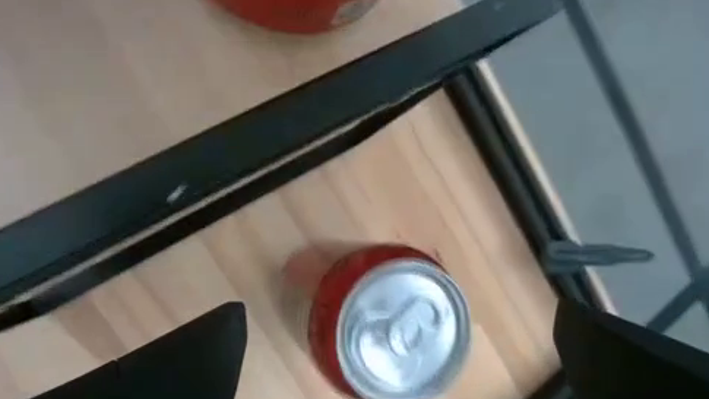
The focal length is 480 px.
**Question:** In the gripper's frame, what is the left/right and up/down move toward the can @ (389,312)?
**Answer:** The gripper should go 0.1 cm to the left and 3.3 cm down.

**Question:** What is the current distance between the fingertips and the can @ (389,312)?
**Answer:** It's 6.9 cm.

